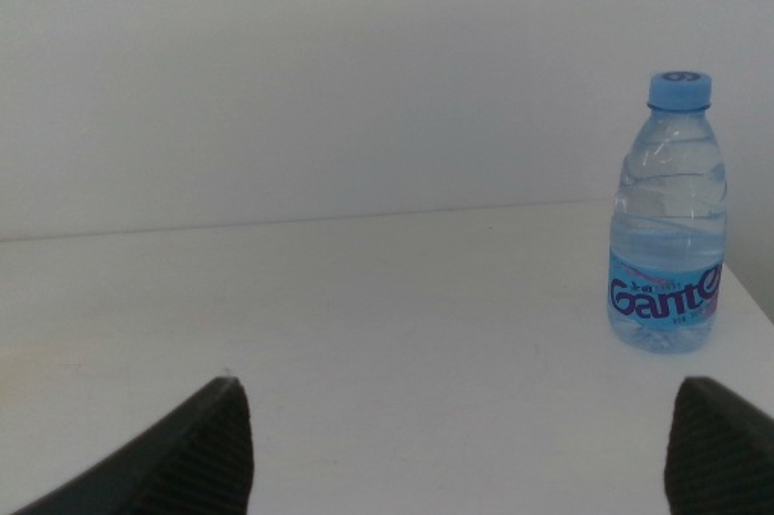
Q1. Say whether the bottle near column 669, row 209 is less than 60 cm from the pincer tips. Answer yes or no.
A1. Yes.

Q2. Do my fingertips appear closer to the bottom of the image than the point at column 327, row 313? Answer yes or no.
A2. Yes.

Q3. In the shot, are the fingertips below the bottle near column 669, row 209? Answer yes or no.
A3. Yes.

